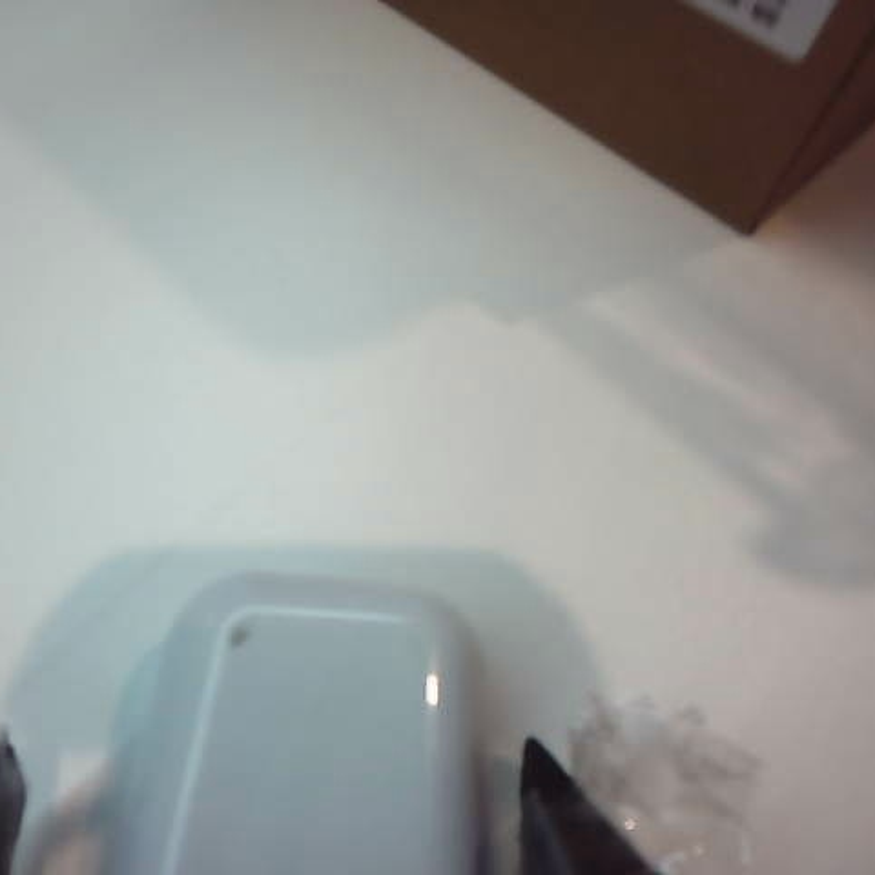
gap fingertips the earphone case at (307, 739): 0.6 cm
